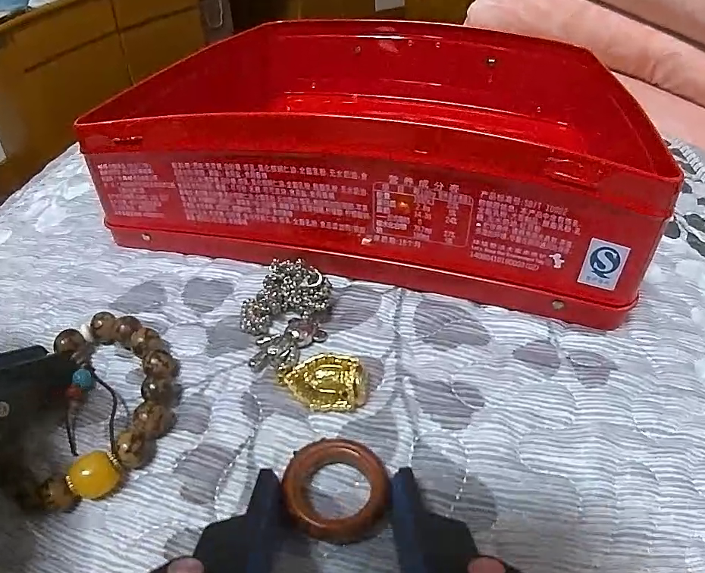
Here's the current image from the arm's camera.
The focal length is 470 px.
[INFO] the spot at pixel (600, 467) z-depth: 0.118 m.
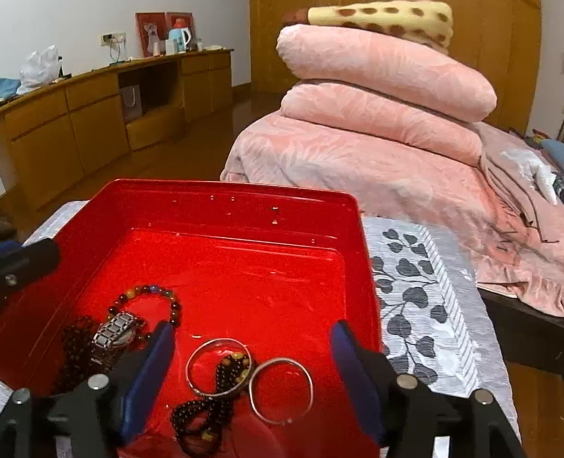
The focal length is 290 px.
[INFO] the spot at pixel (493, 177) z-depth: 0.627 m.
